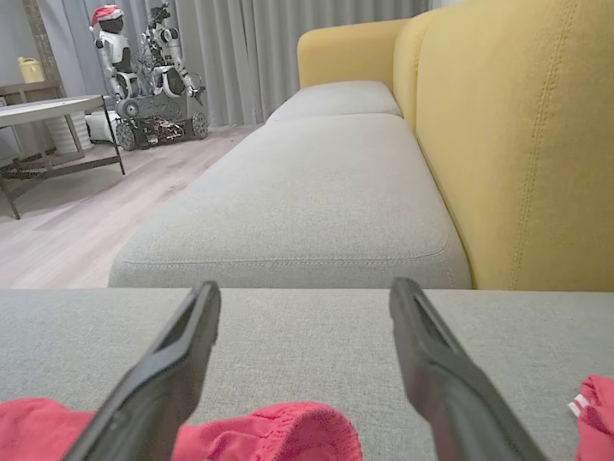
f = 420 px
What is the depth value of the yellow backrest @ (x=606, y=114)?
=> 41.7 cm.
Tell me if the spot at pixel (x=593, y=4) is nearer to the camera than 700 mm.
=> Yes.
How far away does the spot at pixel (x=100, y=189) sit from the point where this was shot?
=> 229.8 cm.
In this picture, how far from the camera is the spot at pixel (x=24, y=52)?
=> 308.5 cm.
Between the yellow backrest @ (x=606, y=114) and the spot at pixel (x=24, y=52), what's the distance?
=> 375.4 cm.
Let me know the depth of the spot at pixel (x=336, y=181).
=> 78.9 cm.
